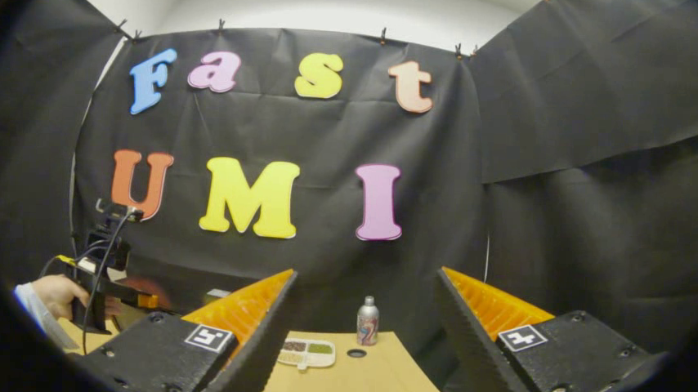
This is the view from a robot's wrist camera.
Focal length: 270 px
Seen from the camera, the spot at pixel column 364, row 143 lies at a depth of 36.7 in.
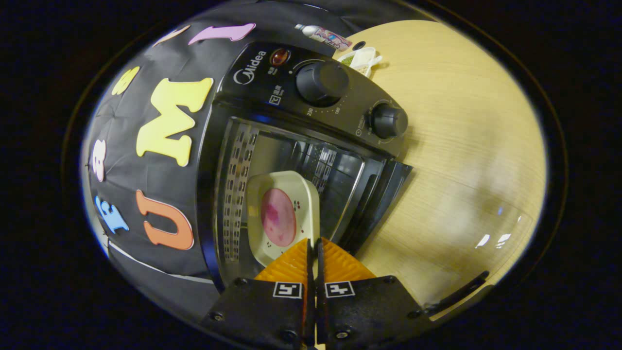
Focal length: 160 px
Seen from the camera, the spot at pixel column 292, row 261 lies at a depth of 3.8 in.
